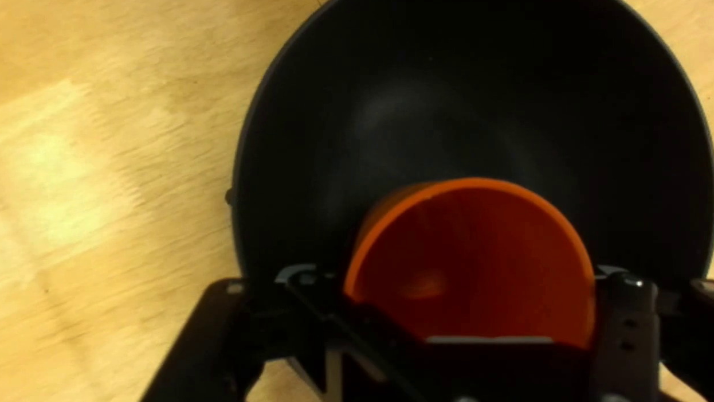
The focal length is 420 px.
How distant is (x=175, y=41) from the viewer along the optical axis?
20.6 cm

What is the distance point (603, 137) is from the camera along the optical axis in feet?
0.587

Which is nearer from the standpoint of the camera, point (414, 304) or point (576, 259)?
point (576, 259)

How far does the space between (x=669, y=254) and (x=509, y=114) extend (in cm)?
8.6

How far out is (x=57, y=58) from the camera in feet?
0.654

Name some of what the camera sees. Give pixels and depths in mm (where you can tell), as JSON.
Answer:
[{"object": "bowl", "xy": [451, 96], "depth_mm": 196}, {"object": "cup", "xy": [480, 251]}]

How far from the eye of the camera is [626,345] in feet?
0.280

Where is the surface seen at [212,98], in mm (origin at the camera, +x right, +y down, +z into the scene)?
(-70, -50, 206)

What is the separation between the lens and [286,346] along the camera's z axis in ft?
0.382

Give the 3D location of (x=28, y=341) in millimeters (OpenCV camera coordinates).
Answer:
(-146, 62, 188)

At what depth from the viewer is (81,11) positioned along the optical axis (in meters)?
0.202

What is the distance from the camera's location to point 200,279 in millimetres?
199

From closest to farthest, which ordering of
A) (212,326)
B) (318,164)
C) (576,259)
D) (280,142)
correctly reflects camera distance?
1. (212,326)
2. (576,259)
3. (280,142)
4. (318,164)

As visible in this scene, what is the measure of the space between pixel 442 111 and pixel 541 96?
0.043 metres

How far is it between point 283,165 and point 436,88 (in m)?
0.082

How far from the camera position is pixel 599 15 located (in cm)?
15.2

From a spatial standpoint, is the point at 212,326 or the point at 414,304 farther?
the point at 414,304

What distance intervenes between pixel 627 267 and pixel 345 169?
0.416 feet
